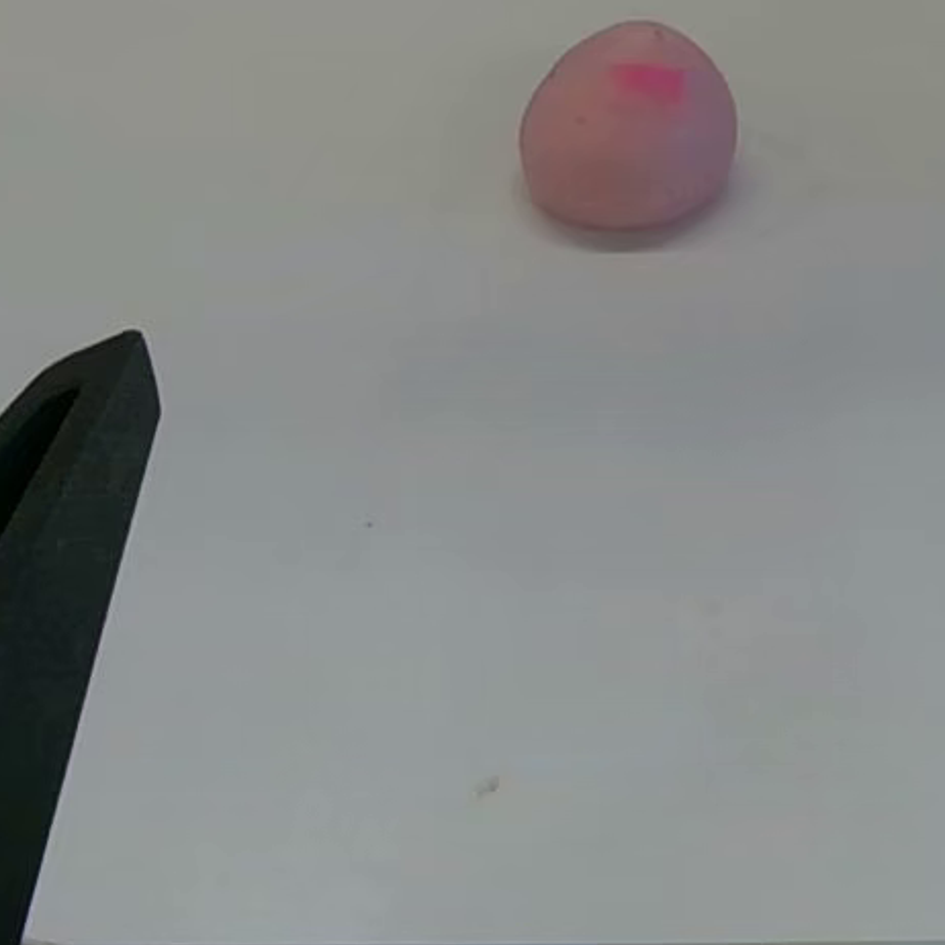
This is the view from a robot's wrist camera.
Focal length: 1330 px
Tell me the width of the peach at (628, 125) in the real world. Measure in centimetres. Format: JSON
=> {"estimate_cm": 6.2}
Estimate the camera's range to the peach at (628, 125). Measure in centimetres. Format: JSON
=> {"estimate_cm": 36.0}
